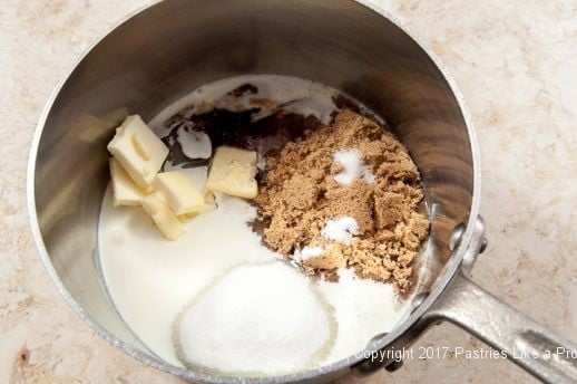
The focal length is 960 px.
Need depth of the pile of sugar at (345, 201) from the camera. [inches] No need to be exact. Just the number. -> 17
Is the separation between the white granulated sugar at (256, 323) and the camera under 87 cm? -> Yes
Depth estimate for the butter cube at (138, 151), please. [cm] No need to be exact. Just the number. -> 43
